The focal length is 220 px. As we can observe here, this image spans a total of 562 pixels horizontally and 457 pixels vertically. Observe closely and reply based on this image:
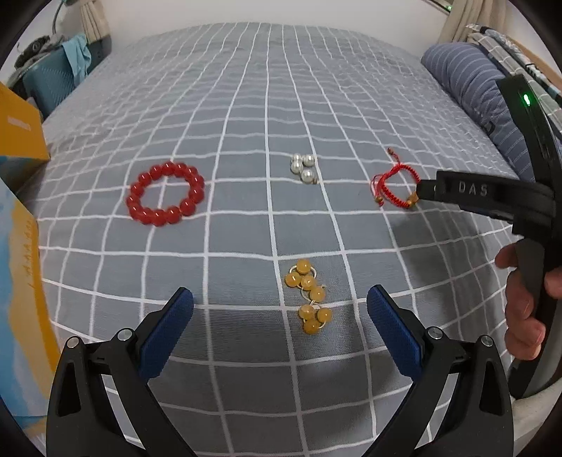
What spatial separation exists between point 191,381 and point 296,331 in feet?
0.244

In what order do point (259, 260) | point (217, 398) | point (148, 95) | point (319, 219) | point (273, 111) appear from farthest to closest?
point (148, 95), point (273, 111), point (319, 219), point (259, 260), point (217, 398)

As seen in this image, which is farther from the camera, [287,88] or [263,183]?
[287,88]

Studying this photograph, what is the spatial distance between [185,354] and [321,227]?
0.132 m

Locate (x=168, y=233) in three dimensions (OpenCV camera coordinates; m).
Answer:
(-0.085, 0.002, 0.152)

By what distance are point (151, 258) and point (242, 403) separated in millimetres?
118

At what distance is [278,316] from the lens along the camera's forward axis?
12.8 centimetres

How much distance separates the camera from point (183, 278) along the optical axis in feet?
0.441

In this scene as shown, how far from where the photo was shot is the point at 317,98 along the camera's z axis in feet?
0.994

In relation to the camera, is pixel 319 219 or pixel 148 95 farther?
pixel 148 95

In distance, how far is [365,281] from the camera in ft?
0.467

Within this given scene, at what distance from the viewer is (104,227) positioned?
14.8 cm

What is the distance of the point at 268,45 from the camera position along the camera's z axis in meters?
0.497

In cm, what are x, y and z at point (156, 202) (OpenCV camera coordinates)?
(-10.8, -2.5, 16.8)

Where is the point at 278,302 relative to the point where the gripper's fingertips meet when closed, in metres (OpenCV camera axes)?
(-0.001, 0.011, 0.002)

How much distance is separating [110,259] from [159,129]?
0.597 ft

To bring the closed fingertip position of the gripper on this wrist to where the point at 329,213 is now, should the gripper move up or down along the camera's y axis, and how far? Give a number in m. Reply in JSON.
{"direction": "up", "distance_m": 0.049}

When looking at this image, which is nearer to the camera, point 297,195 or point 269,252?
point 269,252

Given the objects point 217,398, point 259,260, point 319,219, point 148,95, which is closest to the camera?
point 217,398

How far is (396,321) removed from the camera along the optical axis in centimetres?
7.7

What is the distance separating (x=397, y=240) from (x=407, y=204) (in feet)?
0.144

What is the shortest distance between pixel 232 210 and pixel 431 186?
0.168 m

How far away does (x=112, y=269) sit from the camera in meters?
0.130

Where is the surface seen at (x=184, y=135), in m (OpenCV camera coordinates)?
(-0.111, -0.113, 0.219)

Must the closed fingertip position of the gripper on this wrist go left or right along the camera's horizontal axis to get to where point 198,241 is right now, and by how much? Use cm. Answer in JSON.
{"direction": "left", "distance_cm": 5.9}

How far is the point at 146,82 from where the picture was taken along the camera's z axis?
0.346 m

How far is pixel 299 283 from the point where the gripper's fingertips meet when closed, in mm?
16
